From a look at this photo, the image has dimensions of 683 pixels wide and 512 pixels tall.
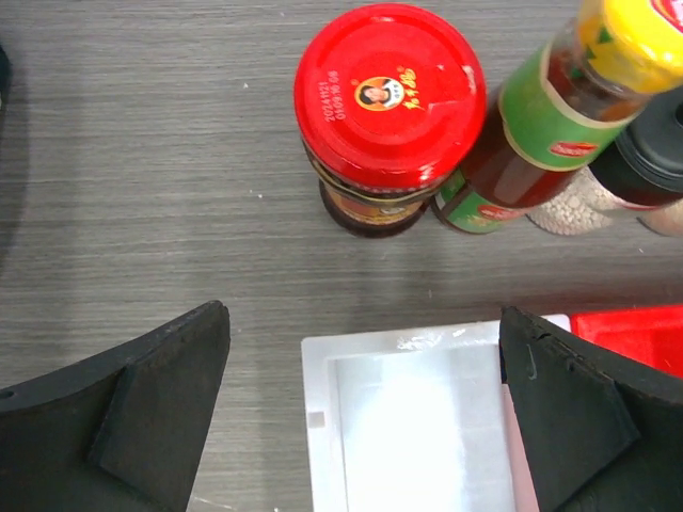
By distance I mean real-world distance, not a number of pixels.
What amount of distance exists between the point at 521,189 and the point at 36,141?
0.290 meters

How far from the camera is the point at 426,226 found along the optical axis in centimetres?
28.4

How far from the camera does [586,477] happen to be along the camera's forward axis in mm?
87

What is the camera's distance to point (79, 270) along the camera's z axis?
28.8 cm

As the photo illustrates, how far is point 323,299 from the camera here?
0.922ft

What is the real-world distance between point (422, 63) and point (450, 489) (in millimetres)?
232

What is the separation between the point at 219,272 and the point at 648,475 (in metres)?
0.250

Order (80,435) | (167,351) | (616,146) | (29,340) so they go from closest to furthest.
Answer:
(80,435) → (167,351) → (616,146) → (29,340)

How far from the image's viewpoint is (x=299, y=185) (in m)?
0.289

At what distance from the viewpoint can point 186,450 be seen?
0.117 metres

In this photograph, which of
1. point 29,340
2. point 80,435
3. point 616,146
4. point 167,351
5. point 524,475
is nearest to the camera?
point 80,435

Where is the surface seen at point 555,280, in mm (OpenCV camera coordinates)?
(133, 15, 278)

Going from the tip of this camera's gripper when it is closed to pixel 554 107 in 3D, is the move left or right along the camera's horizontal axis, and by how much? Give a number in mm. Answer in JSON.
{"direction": "right", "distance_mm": 56}

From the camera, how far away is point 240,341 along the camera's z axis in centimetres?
28.0

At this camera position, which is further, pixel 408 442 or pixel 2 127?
pixel 2 127

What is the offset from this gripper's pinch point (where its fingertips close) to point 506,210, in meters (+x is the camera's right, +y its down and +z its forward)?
(0.068, -0.039, 0.057)

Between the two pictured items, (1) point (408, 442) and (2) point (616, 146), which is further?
(1) point (408, 442)

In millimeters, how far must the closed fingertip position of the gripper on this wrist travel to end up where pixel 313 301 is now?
134

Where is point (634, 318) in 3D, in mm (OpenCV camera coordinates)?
(131, 28, 197)

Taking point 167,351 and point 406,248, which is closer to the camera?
point 167,351

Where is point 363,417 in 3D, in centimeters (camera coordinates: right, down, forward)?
(1.3, 9.5, 27.0)

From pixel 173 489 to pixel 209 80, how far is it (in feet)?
0.839

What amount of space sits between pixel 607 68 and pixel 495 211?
108mm

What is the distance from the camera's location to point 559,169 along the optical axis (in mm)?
156

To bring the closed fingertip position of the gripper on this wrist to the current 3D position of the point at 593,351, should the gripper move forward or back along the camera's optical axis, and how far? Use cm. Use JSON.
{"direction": "back", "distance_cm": 5.2}

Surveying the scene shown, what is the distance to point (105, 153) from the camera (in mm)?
296

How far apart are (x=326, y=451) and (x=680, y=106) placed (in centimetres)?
19.9
